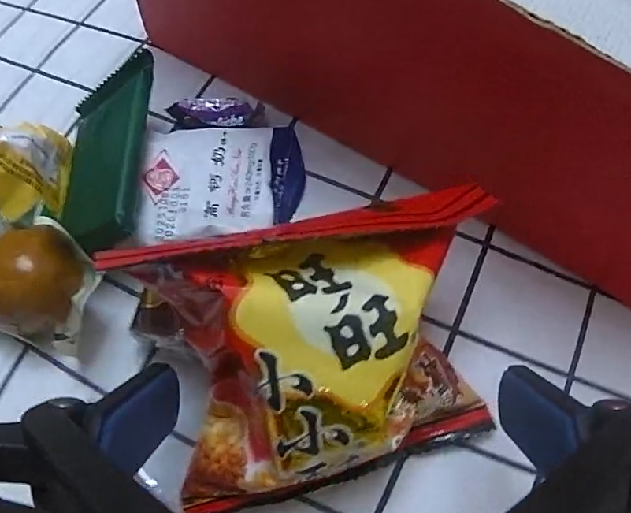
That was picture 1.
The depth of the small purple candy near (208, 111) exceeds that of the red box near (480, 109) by 56 mm.
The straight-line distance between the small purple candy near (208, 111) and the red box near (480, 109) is 111 mm.
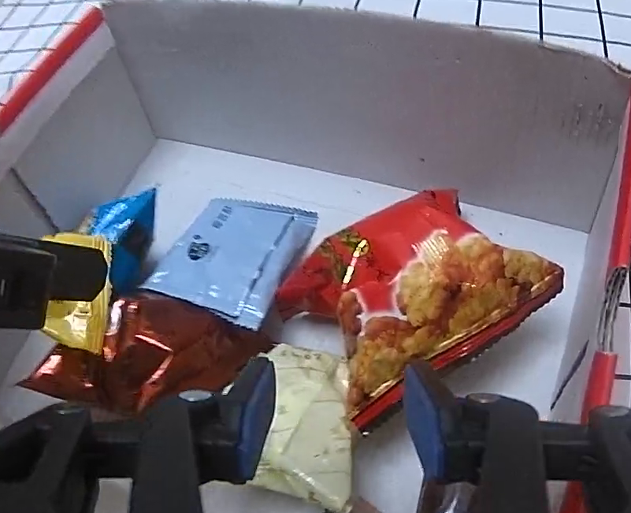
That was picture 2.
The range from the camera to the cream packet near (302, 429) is 210 mm.
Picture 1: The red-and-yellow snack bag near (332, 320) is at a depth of 140 mm.
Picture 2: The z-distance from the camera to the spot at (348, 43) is 254 mm.
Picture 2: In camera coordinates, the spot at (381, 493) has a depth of 234 mm.
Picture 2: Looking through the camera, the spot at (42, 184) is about 289 mm away.
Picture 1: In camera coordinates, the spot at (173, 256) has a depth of 151 mm.
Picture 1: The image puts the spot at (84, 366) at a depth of 204 mm.
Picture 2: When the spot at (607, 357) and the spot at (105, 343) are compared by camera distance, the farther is the spot at (105, 343).
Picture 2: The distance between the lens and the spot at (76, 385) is 236 mm.
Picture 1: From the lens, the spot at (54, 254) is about 186 mm away.
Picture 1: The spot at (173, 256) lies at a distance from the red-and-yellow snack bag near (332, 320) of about 45 mm.
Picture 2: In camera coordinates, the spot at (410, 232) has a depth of 227 mm.
